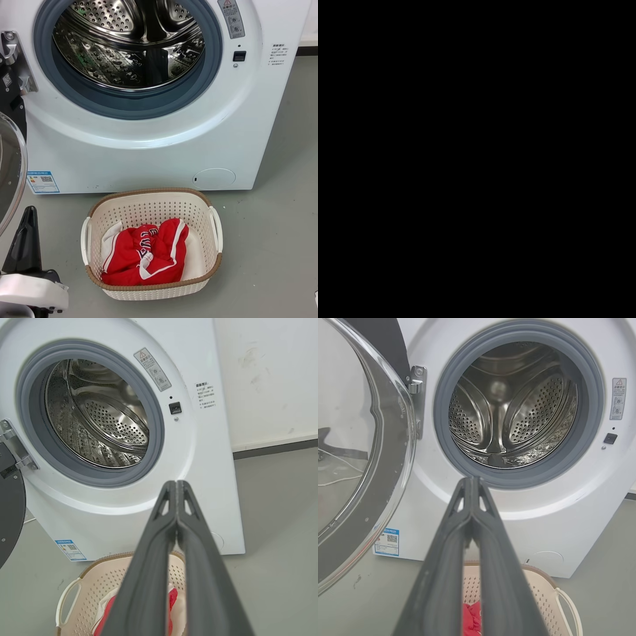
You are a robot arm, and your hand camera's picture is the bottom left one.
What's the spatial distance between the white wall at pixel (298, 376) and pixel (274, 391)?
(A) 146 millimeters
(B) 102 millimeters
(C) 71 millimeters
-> B
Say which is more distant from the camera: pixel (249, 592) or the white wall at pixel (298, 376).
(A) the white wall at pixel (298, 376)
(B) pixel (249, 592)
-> A
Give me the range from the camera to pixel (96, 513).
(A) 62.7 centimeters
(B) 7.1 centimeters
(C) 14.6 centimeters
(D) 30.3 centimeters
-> A
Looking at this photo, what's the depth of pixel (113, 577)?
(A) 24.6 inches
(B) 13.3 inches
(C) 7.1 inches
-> A
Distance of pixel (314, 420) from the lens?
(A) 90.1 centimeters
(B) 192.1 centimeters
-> A
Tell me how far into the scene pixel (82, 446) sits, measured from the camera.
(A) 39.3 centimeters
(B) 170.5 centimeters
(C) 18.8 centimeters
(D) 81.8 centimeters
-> D
